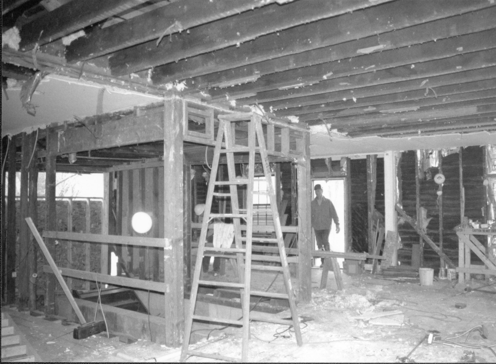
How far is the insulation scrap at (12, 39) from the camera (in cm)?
314.3
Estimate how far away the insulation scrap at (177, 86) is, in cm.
409.4
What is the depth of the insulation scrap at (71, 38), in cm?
329.3
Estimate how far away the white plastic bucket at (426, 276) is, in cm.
717.2
